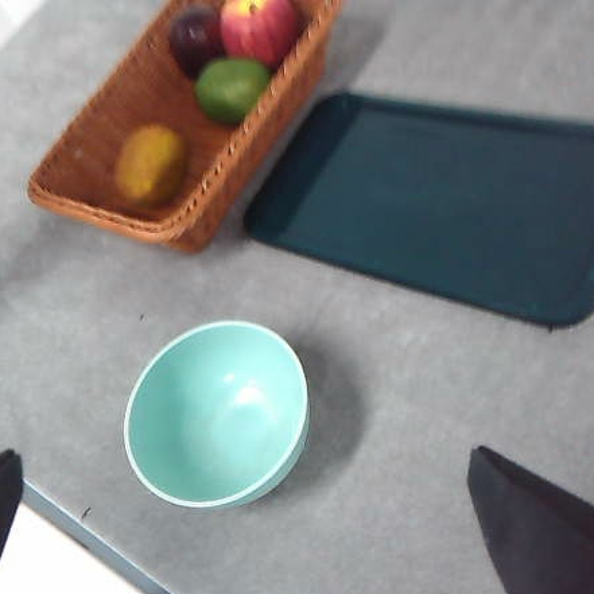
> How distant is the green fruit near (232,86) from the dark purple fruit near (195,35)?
~0.084 m.
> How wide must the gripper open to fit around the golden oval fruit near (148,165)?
~0.057 m.
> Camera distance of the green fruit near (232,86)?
~0.515 m.
